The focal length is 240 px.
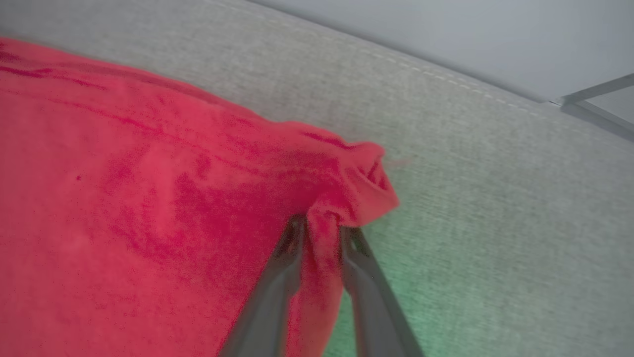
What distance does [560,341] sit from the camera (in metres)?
0.12
